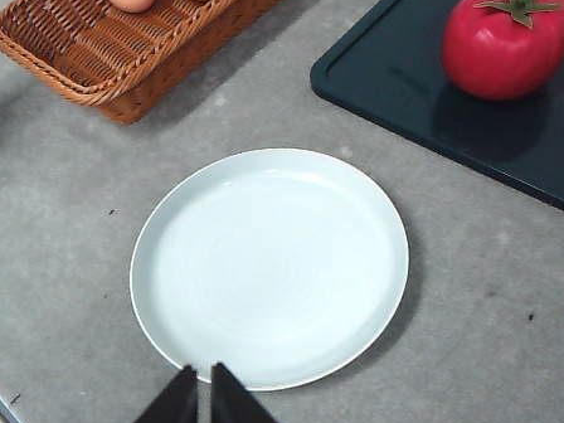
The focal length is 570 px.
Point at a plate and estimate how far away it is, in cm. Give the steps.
Position in the image: (270, 267)
Opposite edges: (143, 227), (399, 307)
Apparent size = √((399 - 143)² + (307 - 227)²) = 268 px
Real size ≈ 18.5 cm
Depth = focal length · real size / apparent size = 570 · 18.5 / 268 = 39.3 cm
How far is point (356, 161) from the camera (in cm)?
42.1
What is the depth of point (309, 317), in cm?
36.3
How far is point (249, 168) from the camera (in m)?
0.430
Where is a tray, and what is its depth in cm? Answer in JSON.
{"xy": [393, 72], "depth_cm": 45.3}
